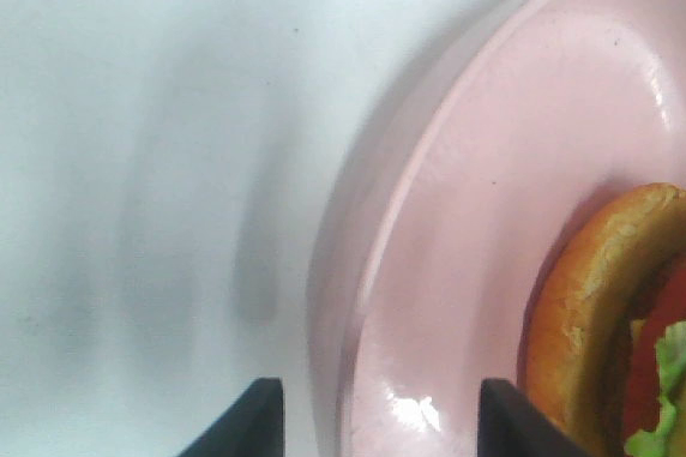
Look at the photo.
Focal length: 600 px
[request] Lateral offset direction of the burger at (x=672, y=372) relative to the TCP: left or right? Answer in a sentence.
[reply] To bring the tool in line with the burger at (x=672, y=372), nudge it right.
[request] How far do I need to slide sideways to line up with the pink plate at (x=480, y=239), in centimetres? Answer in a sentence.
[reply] The lateral move that lines the hand up with the pink plate at (x=480, y=239) is 3.0 centimetres to the right.
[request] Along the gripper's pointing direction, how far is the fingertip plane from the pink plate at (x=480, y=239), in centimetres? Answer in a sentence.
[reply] The gripper's remaining advance to be level with the pink plate at (x=480, y=239) is 6.9 centimetres.
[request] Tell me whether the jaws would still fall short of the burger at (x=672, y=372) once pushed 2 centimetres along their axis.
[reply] yes
